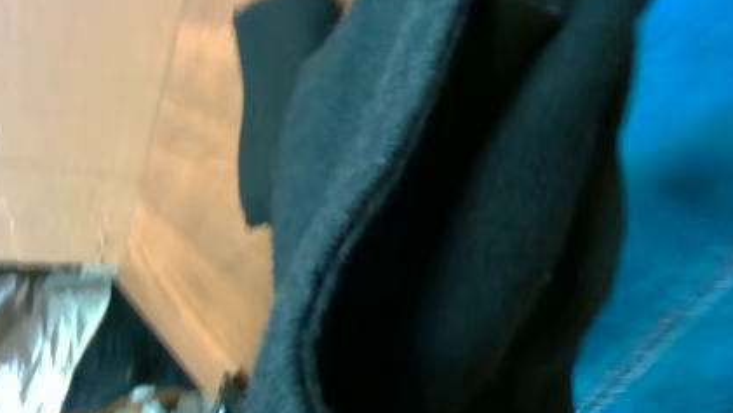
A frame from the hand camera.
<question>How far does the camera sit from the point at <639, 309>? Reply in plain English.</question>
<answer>The distance from the camera to the point at <639, 309> is 263 millimeters.</answer>
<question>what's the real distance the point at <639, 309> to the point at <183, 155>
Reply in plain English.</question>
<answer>The actual distance between the point at <639, 309> and the point at <183, 155> is close to 683 millimeters.</answer>
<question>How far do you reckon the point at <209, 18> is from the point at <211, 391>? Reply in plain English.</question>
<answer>As the crow flies, the point at <209, 18> to the point at <211, 391> is 506 millimeters.</answer>
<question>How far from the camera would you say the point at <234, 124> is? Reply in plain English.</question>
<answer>The estimated depth of the point at <234, 124> from the camera is 720 millimeters.</answer>
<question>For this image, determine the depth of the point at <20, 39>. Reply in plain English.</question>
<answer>The scene depth at the point at <20, 39> is 780 millimeters.</answer>
